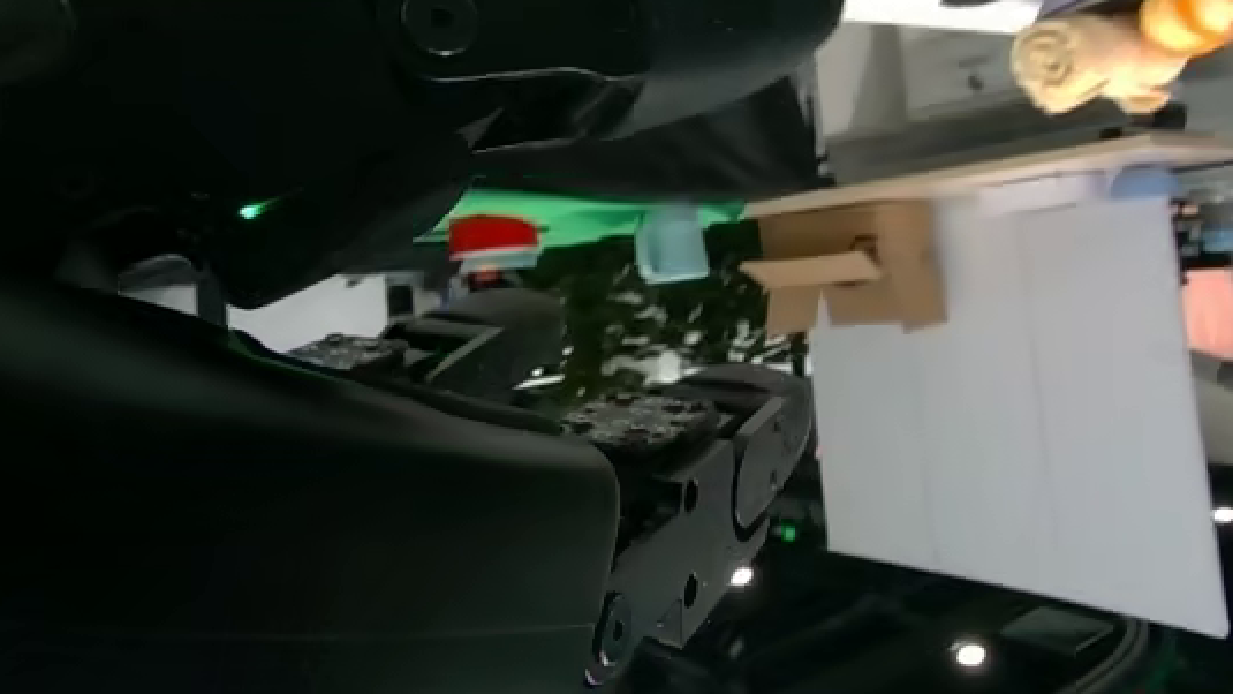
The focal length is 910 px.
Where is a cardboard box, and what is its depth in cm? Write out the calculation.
Pixel: (860, 259)
Edge pixels: (752, 276), (936, 262)
Size in pixels = sqrt((936 - 752)^2 + (276 - 262)^2) = 185 px
Actual size: about 45.7 cm
Depth = focal length * actual size / size in pixels = 910 * 45.7 / 185 = 224.8 cm
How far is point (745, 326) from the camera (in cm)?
399.5
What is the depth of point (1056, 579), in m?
2.143
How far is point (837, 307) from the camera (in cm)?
238.0
